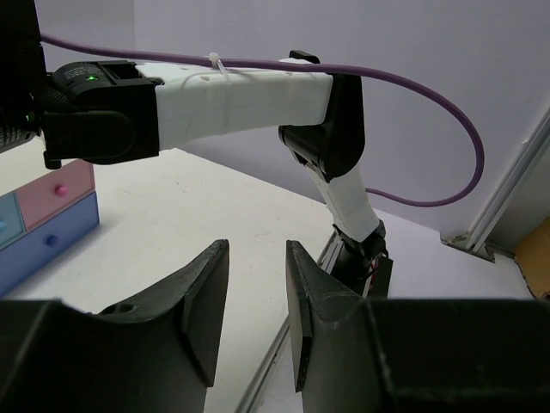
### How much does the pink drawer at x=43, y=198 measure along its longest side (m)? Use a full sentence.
The longest side of the pink drawer at x=43, y=198 is approximately 0.142 m.

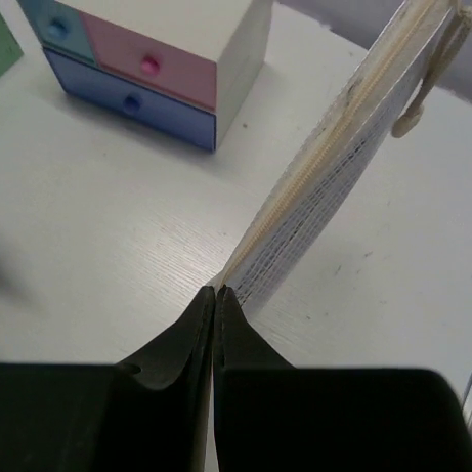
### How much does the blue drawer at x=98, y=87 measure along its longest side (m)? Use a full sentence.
The longest side of the blue drawer at x=98, y=87 is approximately 0.224 m.

